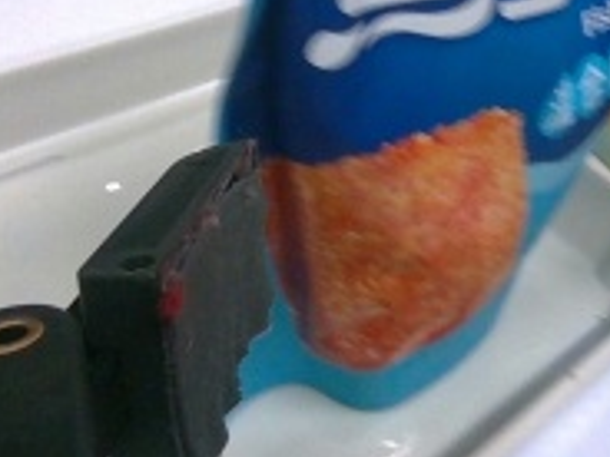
Q1. What's the range from the camera to the point at (x=197, y=342) in cm?
A1. 8.1 cm

Q2. The point at (x=280, y=11) is how far from the camera in cm?
A2. 13.0 cm

Q3. What's the depth of the point at (x=154, y=418) in this frame in cm?
A3. 7.9 cm

Q4. Quick one: the point at (x=515, y=312) nearer the lens than the point at (x=479, y=150)? Yes or no?
A4. No

Q5. distance camera the point at (x=382, y=389)
Report lengths in cm.
A5. 21.6 cm

